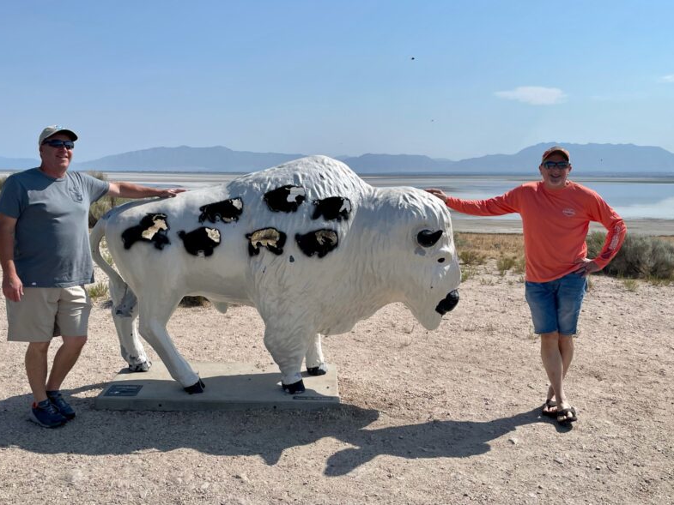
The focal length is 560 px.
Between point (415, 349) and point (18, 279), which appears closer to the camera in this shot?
point (18, 279)

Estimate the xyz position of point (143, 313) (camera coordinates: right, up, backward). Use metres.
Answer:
(-1.46, -0.46, -4.16)

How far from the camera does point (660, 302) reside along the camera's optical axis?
837cm

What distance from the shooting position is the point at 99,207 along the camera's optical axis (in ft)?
47.6

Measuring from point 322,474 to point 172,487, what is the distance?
2.99 feet

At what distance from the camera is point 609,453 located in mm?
3977

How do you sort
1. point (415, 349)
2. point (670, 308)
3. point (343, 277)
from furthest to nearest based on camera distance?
point (670, 308) → point (415, 349) → point (343, 277)

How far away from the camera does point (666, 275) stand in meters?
10.6

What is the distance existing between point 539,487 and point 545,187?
6.86 ft

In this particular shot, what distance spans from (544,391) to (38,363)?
416 cm

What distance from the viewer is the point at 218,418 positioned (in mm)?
4232

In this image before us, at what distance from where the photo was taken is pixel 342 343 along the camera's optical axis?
20.7 ft

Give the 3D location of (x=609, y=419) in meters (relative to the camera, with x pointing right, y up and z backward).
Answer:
(2.13, -1.31, -4.53)

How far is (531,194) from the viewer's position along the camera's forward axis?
4.29 metres

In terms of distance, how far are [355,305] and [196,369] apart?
1700mm

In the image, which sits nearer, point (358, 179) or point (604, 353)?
point (358, 179)

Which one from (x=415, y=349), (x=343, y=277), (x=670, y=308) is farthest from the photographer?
(x=670, y=308)

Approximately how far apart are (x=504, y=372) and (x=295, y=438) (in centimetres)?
248

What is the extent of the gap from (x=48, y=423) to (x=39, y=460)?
0.48 metres

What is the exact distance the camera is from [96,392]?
472 cm

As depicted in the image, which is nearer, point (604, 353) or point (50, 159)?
point (50, 159)

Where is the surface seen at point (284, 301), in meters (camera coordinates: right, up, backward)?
(-0.39, -0.36, -4.11)

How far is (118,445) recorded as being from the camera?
3746 millimetres
